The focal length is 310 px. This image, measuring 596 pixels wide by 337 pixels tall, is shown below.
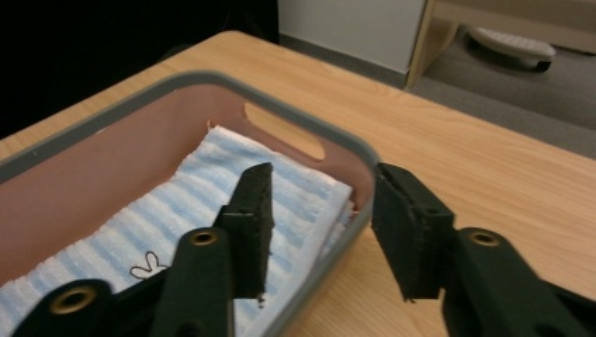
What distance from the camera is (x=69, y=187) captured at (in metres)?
0.217

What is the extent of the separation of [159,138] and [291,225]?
13.6 centimetres

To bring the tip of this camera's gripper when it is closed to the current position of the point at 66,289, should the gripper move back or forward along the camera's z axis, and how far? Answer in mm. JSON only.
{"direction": "back", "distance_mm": 56}

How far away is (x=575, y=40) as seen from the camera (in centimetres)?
96.3

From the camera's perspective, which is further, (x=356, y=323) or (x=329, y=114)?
(x=329, y=114)

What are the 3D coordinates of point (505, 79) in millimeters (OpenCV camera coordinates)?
(949, -406, 1384)

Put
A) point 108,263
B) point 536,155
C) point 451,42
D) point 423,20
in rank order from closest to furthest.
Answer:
point 108,263
point 536,155
point 423,20
point 451,42

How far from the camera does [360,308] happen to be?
0.674 ft

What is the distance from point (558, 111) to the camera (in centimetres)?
122.3

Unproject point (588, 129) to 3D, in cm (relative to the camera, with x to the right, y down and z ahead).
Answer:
(110.1, -14.5, 115.0)

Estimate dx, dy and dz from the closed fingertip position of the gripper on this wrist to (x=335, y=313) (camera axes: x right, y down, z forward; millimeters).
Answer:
(16, 91, 91)

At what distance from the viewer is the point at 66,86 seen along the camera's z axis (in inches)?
35.35

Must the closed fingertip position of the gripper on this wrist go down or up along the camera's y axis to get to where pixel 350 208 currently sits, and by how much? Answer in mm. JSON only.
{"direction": "down", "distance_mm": 20}

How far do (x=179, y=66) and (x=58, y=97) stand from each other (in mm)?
720

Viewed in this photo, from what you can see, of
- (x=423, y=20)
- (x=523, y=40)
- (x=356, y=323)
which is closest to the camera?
(x=356, y=323)

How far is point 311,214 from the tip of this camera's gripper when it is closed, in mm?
99

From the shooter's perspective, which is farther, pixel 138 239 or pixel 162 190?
pixel 162 190

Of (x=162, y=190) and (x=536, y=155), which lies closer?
(x=162, y=190)

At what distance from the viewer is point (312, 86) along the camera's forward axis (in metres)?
0.385

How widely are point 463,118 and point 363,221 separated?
256 mm

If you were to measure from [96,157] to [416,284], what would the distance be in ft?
0.765

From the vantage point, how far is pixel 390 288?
0.701ft

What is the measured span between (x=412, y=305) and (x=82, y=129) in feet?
0.835

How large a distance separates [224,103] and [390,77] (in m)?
1.249

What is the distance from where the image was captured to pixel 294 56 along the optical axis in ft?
1.434

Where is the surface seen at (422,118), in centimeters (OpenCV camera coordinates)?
(13.8, -5.5, 33.7)

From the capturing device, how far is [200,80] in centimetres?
25.0
